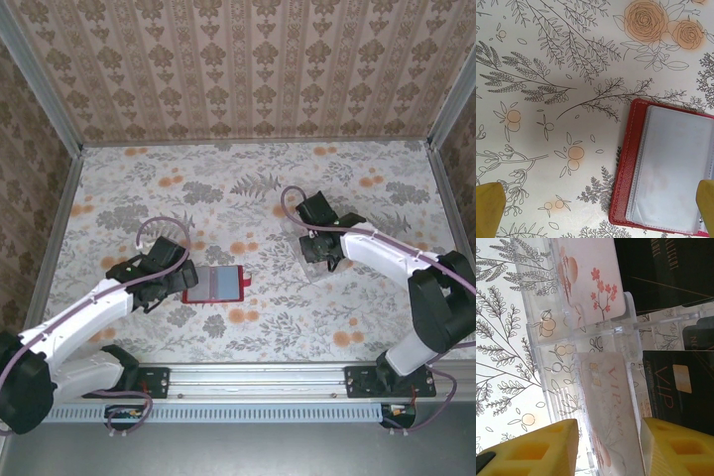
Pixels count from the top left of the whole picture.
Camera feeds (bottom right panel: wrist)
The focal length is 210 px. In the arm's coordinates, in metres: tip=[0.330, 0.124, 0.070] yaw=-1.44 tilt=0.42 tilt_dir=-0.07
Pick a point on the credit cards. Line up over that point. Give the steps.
Credit cards: pixel (669, 270)
Going straight down, the gripper lands at: (601, 396)
Offset right in the image: about 0.019 m
Offset up in the image: about 0.063 m
Image right, in the arm's axes = (cos(yaw), sin(yaw)) = (cos(-1.44), sin(-1.44)) = (0.130, -0.991)
Image up, in the arm's axes = (-sin(yaw), cos(yaw)) = (0.991, 0.130)
Move = offset right * image right + offset up * image up = 0.019 * (0.130, -0.991) + 0.063 * (0.991, 0.130) = (0.065, -0.011) m
Goal = tip + move = (0.330, 0.124) + (0.065, -0.011) = (0.395, 0.113) m
Distance to move = sqrt(0.065^2 + (-0.011)^2) = 0.066 m
Lined up to begin with (within 0.02 m)? 0.066 >= 0.02, so no
